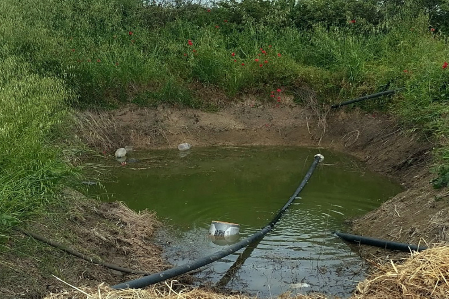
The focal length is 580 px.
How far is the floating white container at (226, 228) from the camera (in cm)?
597.3
